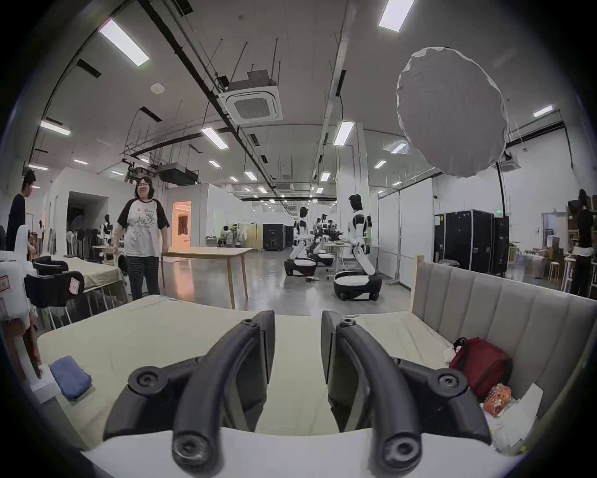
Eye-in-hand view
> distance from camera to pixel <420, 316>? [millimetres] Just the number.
844
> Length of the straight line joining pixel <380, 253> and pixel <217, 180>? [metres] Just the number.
8.674
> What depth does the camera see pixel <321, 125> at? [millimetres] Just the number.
5765
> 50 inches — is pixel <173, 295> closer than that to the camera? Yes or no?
no
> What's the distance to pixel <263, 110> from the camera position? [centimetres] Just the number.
273.7
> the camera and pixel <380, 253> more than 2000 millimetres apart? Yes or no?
yes
